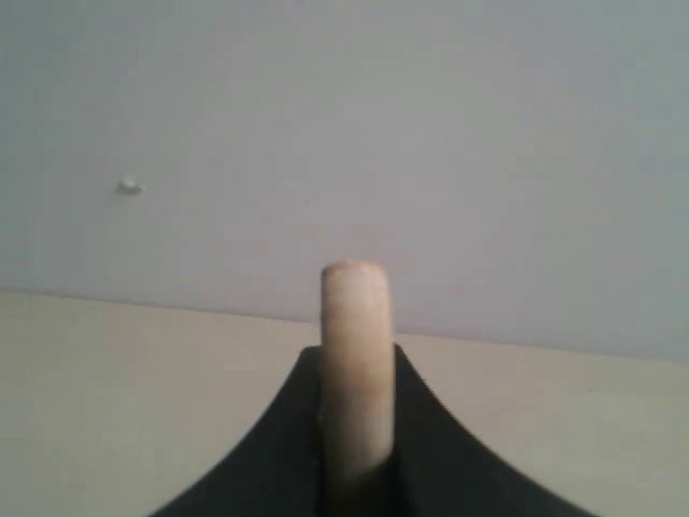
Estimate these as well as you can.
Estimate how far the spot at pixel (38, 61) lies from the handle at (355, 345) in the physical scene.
0.496m
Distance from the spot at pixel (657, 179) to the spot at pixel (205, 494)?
0.386m
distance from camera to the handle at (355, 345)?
0.080m
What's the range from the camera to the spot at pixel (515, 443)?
0.337m
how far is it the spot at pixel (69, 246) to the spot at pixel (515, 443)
0.457m
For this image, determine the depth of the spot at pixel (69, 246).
0.546m
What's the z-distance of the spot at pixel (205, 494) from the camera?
0.069m
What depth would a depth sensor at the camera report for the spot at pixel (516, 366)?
0.410m
